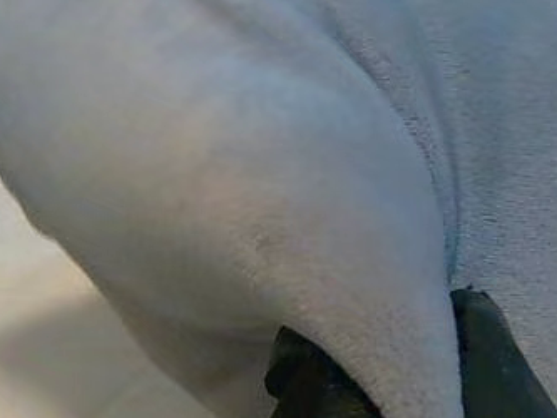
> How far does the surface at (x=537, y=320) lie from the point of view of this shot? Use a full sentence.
The surface at (x=537, y=320) appears at a camera distance of 9.3 centimeters.
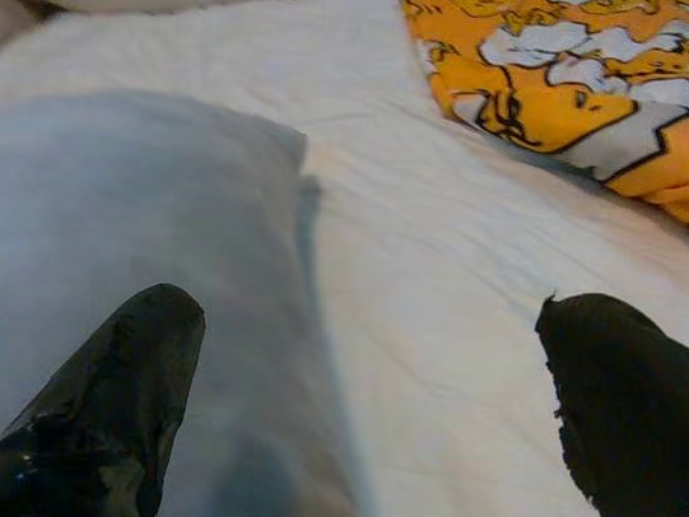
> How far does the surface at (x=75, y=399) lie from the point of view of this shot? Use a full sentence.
The surface at (x=75, y=399) appears at a camera distance of 6.3 centimeters.
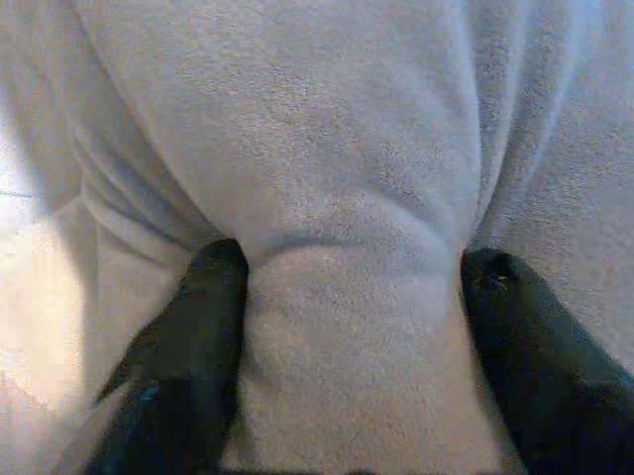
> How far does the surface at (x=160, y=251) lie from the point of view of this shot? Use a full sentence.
The surface at (x=160, y=251) appears at a camera distance of 10.1 centimeters.
